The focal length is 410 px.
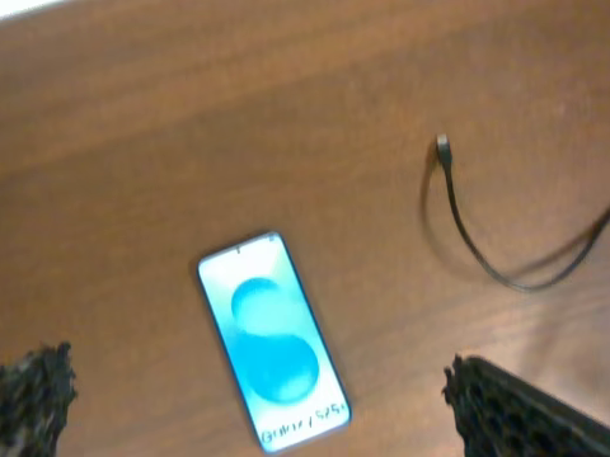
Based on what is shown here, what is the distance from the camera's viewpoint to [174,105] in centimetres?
35.9

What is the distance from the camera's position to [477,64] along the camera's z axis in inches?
15.26

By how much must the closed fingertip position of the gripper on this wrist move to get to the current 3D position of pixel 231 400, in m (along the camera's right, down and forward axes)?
(-0.048, 0.102, 0.225)

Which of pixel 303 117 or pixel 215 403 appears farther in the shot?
pixel 303 117

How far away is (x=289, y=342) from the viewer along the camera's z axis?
1.066 ft

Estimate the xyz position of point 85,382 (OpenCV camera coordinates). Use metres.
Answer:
(-0.175, 0.124, 0.313)

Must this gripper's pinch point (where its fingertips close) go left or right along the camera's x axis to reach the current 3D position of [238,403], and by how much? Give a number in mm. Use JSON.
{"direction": "left", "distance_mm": 43}

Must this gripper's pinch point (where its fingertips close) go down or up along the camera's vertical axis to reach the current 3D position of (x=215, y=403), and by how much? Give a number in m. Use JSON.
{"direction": "down", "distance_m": 0.104}

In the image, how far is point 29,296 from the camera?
32.1cm

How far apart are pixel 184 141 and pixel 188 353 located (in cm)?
18.0

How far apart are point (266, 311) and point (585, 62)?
14.32 inches

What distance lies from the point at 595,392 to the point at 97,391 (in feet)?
1.293

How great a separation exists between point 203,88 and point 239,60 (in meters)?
0.042

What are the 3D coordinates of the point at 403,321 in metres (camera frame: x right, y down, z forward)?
(0.079, 0.076, 0.342)

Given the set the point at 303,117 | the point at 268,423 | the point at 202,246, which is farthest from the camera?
the point at 303,117

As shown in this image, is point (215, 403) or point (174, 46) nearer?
point (215, 403)

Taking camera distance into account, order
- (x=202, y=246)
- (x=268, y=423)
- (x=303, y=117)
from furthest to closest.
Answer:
(x=303, y=117), (x=202, y=246), (x=268, y=423)

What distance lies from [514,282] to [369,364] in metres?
0.138

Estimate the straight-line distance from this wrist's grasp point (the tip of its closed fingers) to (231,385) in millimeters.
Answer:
250

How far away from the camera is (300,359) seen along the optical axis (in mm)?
323

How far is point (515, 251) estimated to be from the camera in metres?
0.359

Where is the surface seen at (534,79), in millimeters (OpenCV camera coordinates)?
(205, -134, 389)

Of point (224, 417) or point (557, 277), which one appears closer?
point (224, 417)

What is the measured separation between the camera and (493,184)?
36.8 centimetres

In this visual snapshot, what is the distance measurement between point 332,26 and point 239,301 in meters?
0.264

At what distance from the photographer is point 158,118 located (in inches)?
14.01

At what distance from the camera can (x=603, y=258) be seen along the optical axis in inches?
14.32
